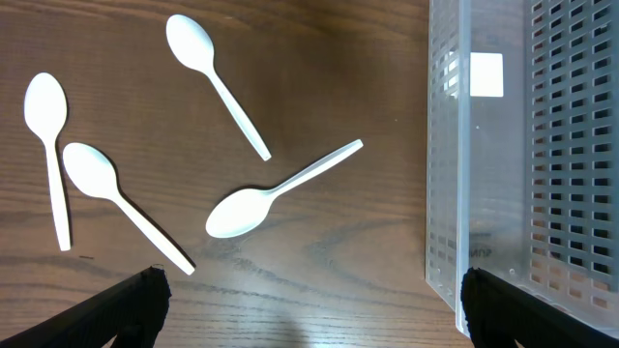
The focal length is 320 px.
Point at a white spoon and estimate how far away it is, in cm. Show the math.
Position in the image: (89, 167)
Endpoints: (66, 146), (191, 272)
Apparent span = sqrt((191 - 66)^2 + (272 - 146)^2) = 177 px
True span: about 16.8 cm
Distance = focal length * true span / apparent span = 320 * 16.8 / 177 = 30.4 cm
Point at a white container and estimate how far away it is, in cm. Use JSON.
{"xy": [523, 91], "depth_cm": 32.3}
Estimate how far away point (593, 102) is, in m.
0.255
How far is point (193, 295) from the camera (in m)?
0.299
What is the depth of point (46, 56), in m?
0.296
